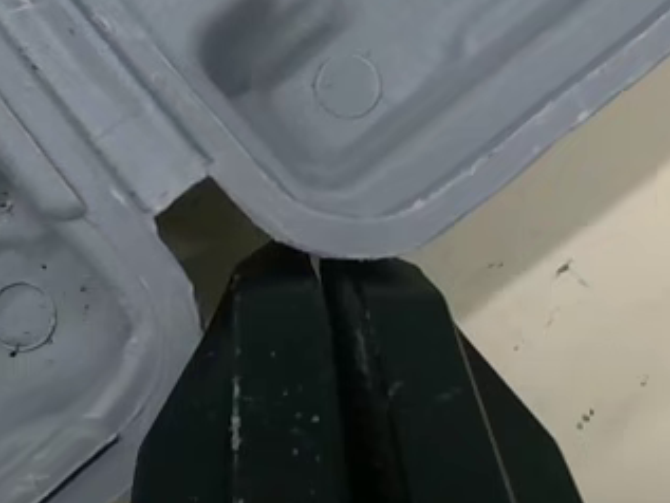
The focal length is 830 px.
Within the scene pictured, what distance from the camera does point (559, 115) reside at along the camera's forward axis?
9.2cm

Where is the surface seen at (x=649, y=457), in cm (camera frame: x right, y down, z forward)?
(4.1, 2.7, 11.5)

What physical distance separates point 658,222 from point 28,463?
8.7 centimetres

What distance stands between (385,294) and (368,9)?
0.117 ft

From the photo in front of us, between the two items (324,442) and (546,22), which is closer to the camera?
(324,442)

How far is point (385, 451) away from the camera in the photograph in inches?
2.57

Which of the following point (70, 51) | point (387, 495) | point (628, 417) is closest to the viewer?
point (387, 495)

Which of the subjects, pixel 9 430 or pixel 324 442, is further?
pixel 9 430

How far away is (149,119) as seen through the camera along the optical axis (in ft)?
0.27

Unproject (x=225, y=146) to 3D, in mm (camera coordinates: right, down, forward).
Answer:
(-11, -11, 82)

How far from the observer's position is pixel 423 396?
69 mm

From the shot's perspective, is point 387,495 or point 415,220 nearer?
point 387,495

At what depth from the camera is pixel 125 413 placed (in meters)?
0.08

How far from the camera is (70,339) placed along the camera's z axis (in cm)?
9.2

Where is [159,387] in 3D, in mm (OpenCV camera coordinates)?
(-17, 13, 82)

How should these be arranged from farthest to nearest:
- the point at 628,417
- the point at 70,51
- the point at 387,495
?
the point at 628,417
the point at 70,51
the point at 387,495

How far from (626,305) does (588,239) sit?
0.033 ft

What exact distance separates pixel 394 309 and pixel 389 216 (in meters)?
0.01

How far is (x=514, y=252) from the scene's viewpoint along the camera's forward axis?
11.5cm

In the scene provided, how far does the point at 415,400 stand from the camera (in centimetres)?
6.8

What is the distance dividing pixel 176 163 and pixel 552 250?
0.06 meters

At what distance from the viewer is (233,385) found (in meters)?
0.07

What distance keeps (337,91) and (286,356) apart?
0.04 metres
